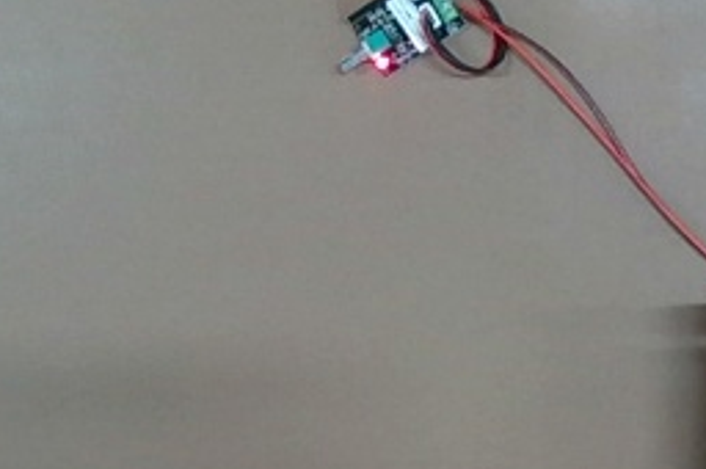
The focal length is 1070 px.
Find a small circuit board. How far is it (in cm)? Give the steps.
Pixel: (395, 28)
Edges: (375, 1), (413, 59)
Apparent span = sqrt((413 - 375)^2 + (59 - 1)^2) = 69 px
Actual span: about 3.4 cm
Distance from the camera = focal length * actual span / apparent span = 1070 * 3.4 / 69 = 52.7 cm
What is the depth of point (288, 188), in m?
0.558
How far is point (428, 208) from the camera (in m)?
0.556
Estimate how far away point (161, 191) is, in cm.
56.0
